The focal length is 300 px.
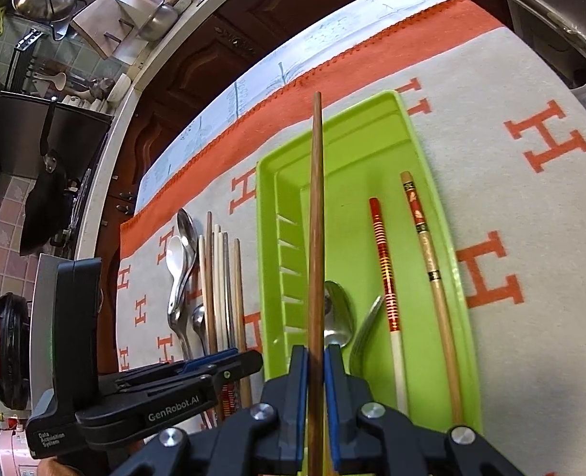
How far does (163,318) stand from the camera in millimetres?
347

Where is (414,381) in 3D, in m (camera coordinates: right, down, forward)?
(0.069, 0.081, 0.142)

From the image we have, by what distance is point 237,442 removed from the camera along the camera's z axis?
60 mm

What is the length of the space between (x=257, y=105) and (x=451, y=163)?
9.95 inches

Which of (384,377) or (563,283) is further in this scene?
(384,377)

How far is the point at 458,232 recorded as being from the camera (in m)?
0.155

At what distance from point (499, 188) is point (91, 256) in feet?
2.165

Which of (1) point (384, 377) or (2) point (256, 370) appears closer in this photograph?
(1) point (384, 377)

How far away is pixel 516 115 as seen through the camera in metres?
0.143

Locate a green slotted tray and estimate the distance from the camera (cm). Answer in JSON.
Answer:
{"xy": [275, 244], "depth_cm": 20.1}

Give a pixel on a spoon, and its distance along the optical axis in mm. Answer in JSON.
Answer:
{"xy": [338, 310], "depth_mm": 176}

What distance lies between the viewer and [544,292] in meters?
0.111

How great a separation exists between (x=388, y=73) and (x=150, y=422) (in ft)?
1.012

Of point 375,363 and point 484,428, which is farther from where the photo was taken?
point 375,363

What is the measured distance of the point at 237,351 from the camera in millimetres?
230

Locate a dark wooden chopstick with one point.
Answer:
(316, 253)

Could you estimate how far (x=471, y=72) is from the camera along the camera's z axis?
0.173 metres

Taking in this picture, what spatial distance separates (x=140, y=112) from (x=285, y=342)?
0.864 meters

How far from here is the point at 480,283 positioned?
138 mm

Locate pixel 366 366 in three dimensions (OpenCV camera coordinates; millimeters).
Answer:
(45, 78, 163)
